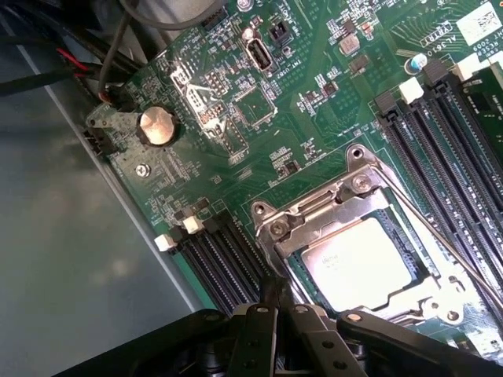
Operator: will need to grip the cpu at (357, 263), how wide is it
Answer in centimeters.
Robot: 4.3cm
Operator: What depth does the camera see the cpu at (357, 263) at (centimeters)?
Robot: 15.2cm
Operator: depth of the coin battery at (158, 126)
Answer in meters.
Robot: 0.164m
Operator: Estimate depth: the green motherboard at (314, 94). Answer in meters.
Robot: 0.147m
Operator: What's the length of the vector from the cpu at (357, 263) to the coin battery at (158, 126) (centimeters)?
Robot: 12.4cm
